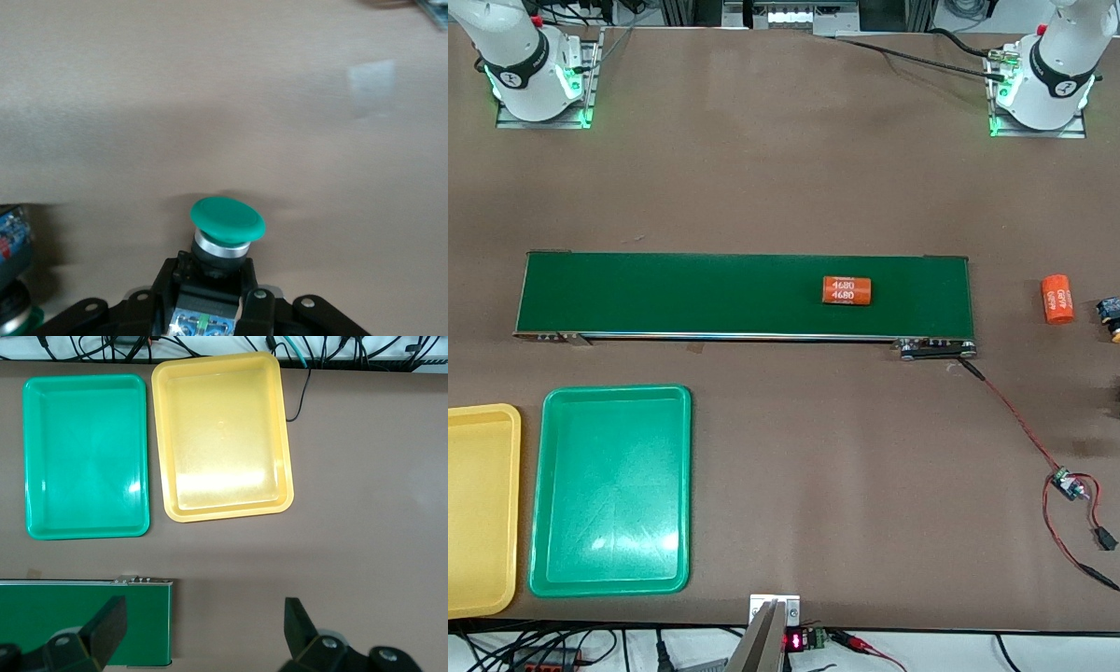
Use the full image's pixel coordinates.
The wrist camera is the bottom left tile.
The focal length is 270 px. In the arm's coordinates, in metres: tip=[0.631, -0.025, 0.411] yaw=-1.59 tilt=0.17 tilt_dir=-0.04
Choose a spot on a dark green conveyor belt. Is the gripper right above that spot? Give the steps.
Dark green conveyor belt: pixel (84, 615)
Where the gripper would land: (218, 543)
Error right in the picture ≈ -0.252 m
Error up in the picture ≈ -0.126 m
Picture right, in the arm's axes = (cos(yaw), sin(yaw)) = (cos(-1.59), sin(-1.59)) = (-0.019, -1.000)
Picture up, in the arm's axes = (-sin(yaw), cos(yaw)) = (1.000, -0.019)
Move = error right × picture right + error up × picture up = -0.252 × (-0.019, -1.000) + (-0.126) × (1.000, -0.019) = (-0.121, 0.254) m
New position = tip + move = (0.631, -0.025) + (-0.121, 0.254) = (0.510, 0.229) m
Length of the move = √((-0.121)² + 0.254²) = 0.281 m
Lined up (within 0.02 m)? 0.281 ≥ 0.02, so no
